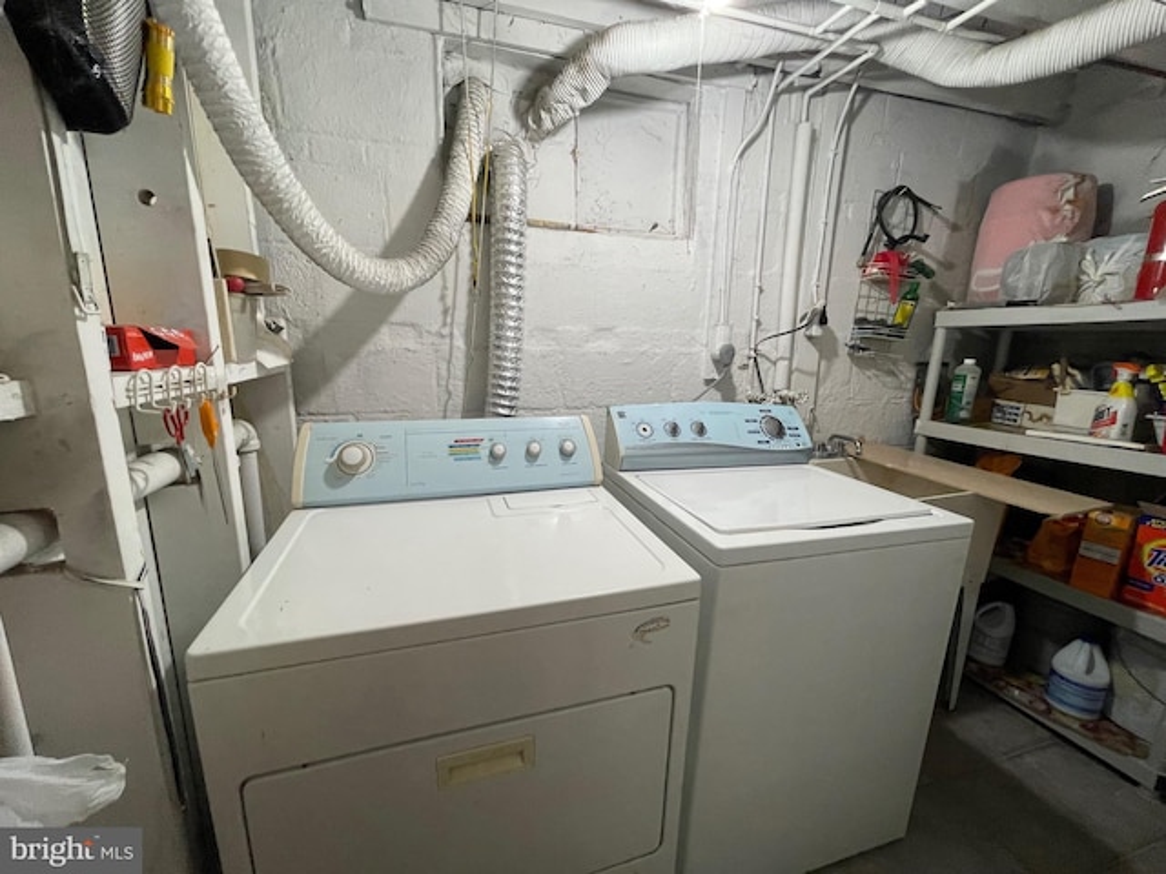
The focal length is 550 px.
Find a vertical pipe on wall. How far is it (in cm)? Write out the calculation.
Pixel: (505, 275)
Opposite edges: (501, 414), (509, 141)
Apparent size = √((509 − 501)² + (414 − 141)²) = 273 px
Real size ≈ 62.7 cm
Distance = focal length × real size ÷ apparent size = 550 × 62.7 ÷ 273 = 126.3 cm
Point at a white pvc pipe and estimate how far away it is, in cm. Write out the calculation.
Pixel: (758, 250)
Opposite edges: (751, 381), (777, 71)
Apparent size = √((777 − 751)² + (381 − 71)²) = 311 px
Real size ≈ 88.3 cm
Distance = focal length × real size ÷ apparent size = 550 × 88.3 ÷ 311 = 156.2 cm
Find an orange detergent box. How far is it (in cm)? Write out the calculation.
Pixel: (1104, 552)
Opposite edges: (1090, 592), (1119, 510)
Apparent size = √((1119 − 1090)² + (592 − 510)²) = 87 px
Real size ≈ 20.0 cm
Distance = focal length × real size ÷ apparent size = 550 × 20.0 ÷ 87 = 126.4 cm
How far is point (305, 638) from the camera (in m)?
0.660
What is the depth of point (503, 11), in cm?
122.9
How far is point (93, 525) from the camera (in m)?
0.615
